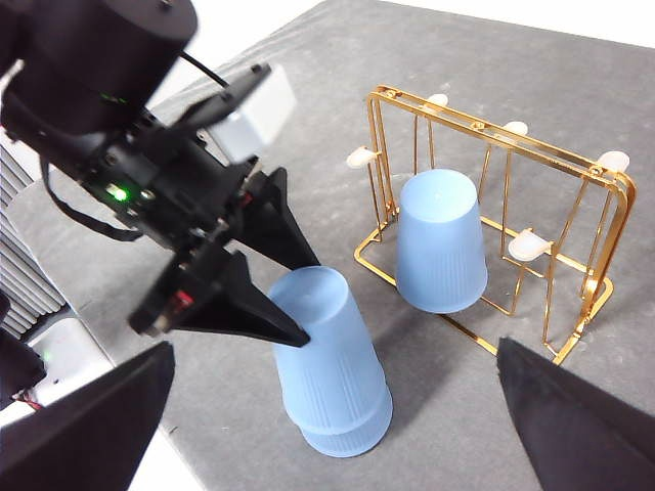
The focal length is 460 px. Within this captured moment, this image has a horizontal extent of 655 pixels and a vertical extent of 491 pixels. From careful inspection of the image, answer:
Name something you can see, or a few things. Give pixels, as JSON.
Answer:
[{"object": "gold cup holder", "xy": [604, 235]}]

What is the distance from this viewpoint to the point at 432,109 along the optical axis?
14.93 inches

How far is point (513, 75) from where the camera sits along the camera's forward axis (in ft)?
2.220

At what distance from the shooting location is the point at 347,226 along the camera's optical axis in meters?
0.551

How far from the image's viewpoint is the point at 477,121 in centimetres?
35.2

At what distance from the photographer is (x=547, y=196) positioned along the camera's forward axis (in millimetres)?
515

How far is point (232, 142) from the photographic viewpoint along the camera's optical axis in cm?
23.6

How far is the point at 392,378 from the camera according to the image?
1.362 feet

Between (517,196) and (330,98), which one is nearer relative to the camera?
(517,196)

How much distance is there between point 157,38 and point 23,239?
60.6cm

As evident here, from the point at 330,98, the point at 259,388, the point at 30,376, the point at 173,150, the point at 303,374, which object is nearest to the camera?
the point at 173,150

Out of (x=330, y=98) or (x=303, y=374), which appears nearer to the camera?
(x=303, y=374)

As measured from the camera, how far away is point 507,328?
0.424 metres

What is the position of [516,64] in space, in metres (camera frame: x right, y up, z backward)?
(0.269, 0.267, -0.690)

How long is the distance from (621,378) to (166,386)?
0.383 meters

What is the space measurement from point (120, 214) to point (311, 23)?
0.818m

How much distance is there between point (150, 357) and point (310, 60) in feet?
2.658

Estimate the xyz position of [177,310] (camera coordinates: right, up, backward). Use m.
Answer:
(-0.079, -0.033, -0.232)
